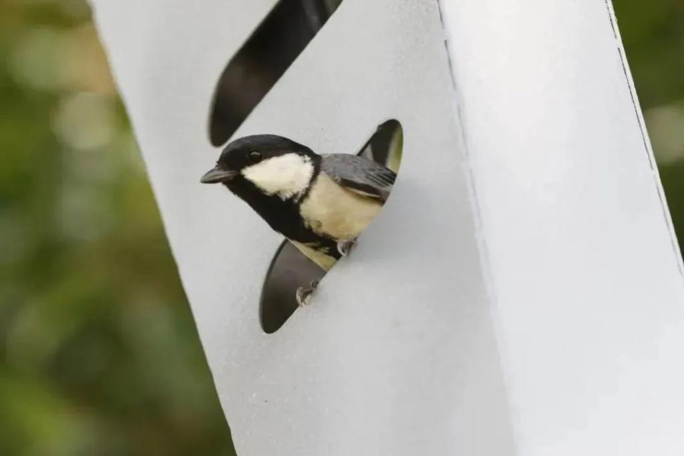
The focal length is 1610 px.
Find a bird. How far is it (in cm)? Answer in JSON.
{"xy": [305, 193], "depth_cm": 50.2}
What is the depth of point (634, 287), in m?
0.43
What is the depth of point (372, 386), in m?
0.44
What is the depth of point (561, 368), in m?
0.41
